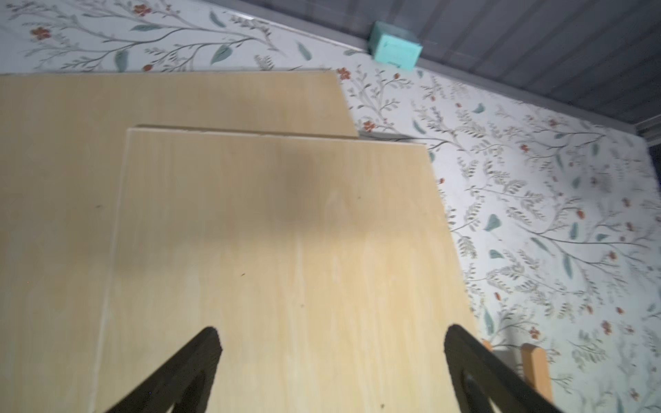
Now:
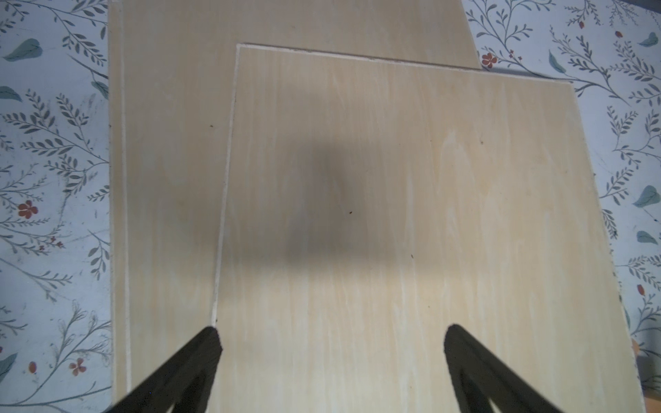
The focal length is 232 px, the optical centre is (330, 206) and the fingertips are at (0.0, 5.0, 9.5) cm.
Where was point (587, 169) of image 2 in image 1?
[441, 210]
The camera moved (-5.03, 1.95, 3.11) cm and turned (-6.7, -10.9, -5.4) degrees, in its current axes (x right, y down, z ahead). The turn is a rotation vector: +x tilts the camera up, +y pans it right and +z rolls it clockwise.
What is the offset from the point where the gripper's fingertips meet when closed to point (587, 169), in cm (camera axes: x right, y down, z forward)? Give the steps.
In image 1: (441, 210)
Lens distortion: small
With the camera's turn undone = (441, 210) rotated by (6.7, 10.9, 5.4) degrees = (502, 196)
Parallax in x = 502 - 587 = -85 px
Pixels from centre = 502 - 330 = 172 px
Depth = (focal length × move right - pixels from centre × move ahead) / parallax = (232 × (-5.03) - 172 × 3.11) / (-85) = (-1166.96 - 534.92) / (-85) = -1701.88 / (-85) = 20.0 cm
Right of the camera ≈ 22.2 cm
Down from the camera ≈ -3.0 cm
Offset = (right, down, depth) - fingertips = (22.2, -3.0, 20.0) - (0.0, 5.0, 9.5) = (22.2, -8.0, 10.5) cm
Between the fingers? no
